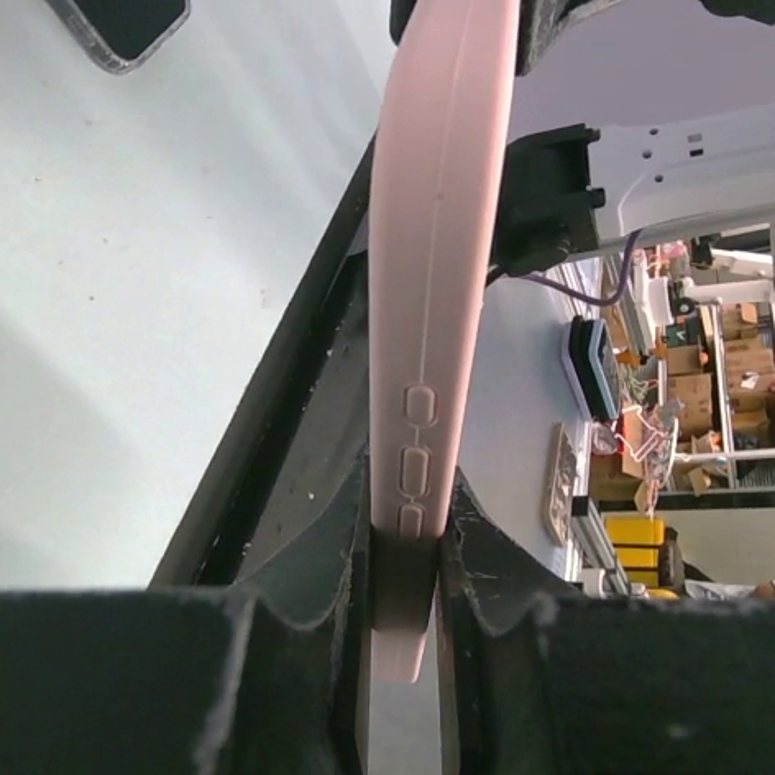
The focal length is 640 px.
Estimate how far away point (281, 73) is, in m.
0.392
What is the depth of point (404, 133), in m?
0.064
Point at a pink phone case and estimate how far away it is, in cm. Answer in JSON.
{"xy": [449, 91], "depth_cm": 6.3}
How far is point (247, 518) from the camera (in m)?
0.327
